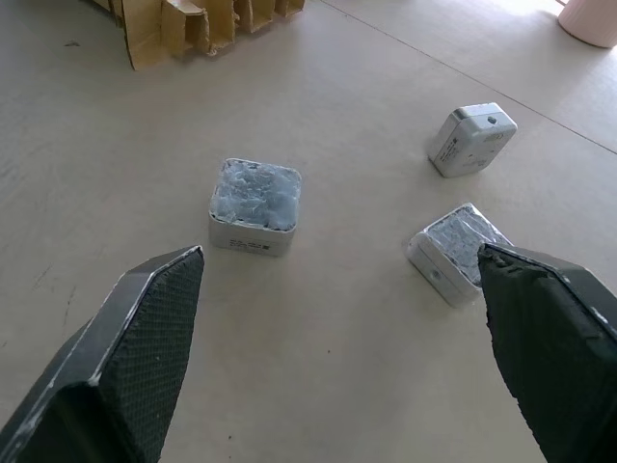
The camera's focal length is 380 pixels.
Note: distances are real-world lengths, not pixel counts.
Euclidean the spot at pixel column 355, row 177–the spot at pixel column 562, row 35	36.0 cm.
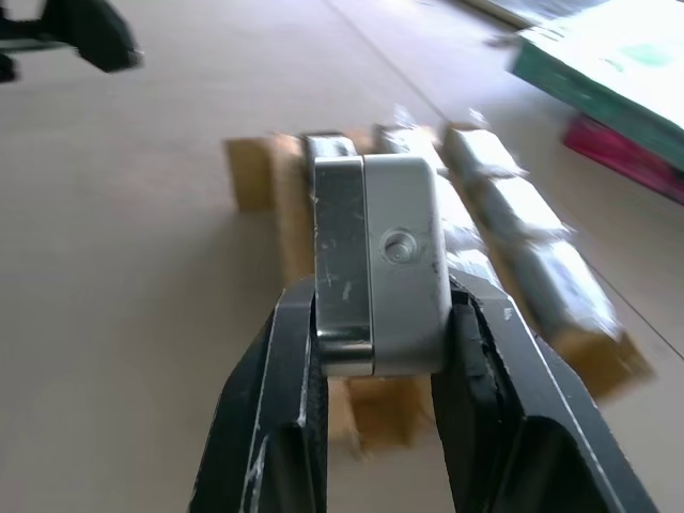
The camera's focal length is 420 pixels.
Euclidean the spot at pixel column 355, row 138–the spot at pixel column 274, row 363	20.4 cm.
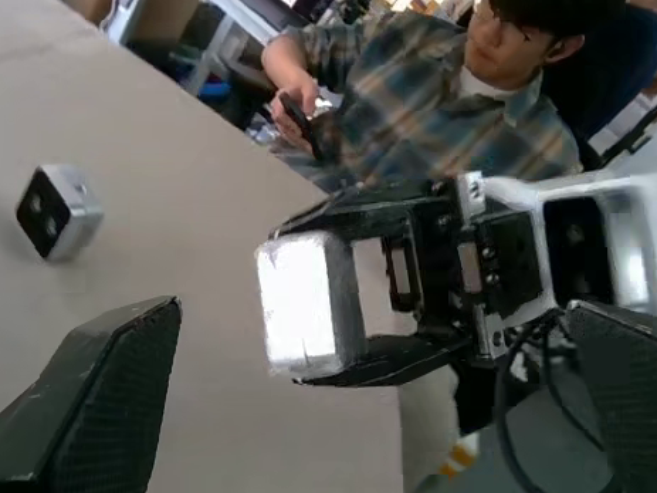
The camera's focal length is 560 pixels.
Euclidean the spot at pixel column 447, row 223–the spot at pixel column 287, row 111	73.4 cm.
